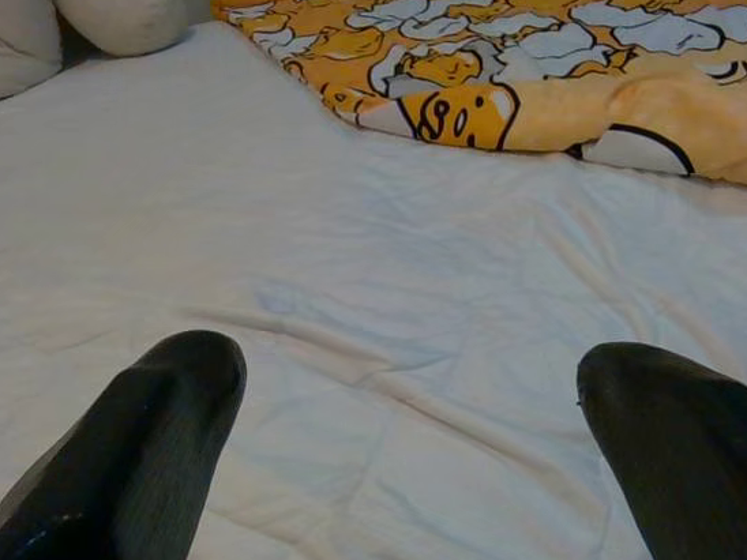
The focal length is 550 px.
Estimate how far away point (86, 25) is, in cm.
89.7
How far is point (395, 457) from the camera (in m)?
0.299
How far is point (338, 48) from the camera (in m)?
0.781
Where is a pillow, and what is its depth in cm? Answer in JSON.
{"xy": [127, 17], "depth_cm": 88.3}
